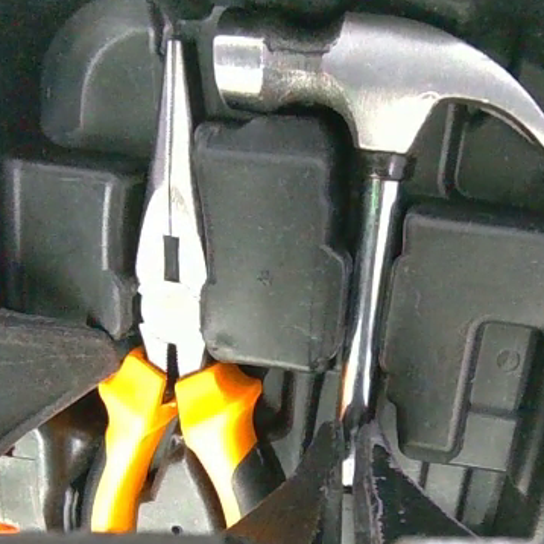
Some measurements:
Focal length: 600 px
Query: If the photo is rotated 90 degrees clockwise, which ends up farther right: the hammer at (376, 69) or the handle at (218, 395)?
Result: The hammer
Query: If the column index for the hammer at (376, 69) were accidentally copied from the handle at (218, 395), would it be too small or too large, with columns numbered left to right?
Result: Too small
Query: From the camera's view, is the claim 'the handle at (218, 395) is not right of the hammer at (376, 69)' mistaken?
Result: No
